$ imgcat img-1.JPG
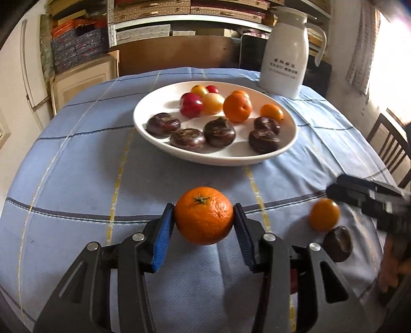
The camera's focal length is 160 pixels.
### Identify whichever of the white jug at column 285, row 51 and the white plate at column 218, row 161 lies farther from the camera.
The white jug

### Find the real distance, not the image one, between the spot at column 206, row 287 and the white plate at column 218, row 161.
About 11.6 cm

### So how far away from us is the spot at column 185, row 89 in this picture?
About 30.4 cm

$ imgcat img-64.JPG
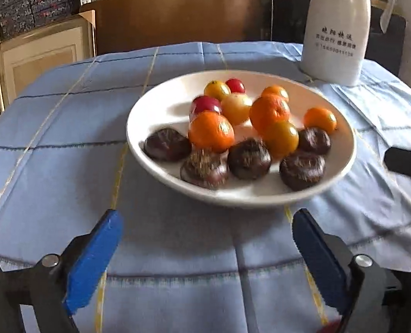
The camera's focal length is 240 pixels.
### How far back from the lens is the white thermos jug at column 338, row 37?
About 34.9 cm

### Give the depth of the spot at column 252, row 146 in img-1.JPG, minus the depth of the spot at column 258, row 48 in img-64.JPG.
-36.9 cm

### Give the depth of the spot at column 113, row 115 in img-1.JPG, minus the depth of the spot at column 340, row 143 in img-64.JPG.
3.8 cm

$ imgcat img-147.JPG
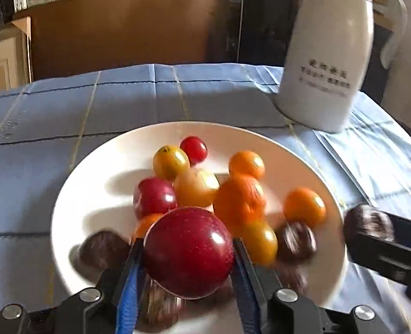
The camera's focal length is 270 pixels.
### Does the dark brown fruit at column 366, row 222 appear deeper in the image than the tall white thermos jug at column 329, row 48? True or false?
False

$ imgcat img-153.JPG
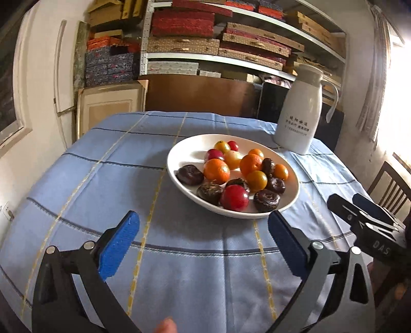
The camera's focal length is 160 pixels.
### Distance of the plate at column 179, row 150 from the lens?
About 32.0 cm

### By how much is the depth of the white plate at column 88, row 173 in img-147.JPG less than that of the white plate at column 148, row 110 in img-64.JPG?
4.1 cm

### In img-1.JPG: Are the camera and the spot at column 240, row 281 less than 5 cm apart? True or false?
False

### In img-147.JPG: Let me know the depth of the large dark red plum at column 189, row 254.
About 9.7 cm

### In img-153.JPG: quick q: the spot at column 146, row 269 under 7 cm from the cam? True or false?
False

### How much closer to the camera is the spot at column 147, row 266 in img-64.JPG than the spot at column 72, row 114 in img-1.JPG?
11.7 cm

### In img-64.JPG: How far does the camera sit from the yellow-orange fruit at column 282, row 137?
About 22.4 cm

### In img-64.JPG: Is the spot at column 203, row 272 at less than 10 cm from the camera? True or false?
False

